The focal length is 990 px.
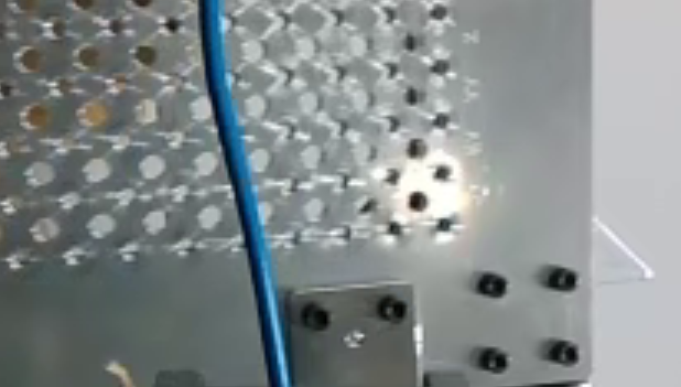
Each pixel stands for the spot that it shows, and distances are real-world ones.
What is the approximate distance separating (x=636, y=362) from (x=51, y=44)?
275 millimetres

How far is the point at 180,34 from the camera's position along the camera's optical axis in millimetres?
362

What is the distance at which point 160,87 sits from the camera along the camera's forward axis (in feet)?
1.186

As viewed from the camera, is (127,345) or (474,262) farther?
(474,262)

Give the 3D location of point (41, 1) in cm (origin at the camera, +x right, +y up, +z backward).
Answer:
(-10.4, 6.6, -35.1)

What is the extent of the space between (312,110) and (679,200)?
16.9 cm

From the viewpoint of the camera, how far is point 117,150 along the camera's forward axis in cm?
35.9

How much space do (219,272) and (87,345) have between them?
0.182 feet

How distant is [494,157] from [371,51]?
0.206ft

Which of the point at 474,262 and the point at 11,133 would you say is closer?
the point at 11,133

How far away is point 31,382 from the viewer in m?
0.356

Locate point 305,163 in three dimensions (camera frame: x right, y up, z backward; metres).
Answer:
(-0.013, 0.011, -0.375)

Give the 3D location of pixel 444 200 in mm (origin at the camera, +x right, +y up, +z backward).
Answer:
(40, -3, -386)

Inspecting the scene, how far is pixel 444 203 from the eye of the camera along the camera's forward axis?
0.387 metres

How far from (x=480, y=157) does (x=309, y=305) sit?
0.088 metres

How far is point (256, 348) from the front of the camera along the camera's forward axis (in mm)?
373

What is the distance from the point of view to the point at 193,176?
365 millimetres

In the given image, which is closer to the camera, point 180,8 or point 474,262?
point 180,8

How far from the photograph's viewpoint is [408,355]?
1.251 feet

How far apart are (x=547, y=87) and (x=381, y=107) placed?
0.217 feet

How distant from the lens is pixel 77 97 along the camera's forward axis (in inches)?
14.00
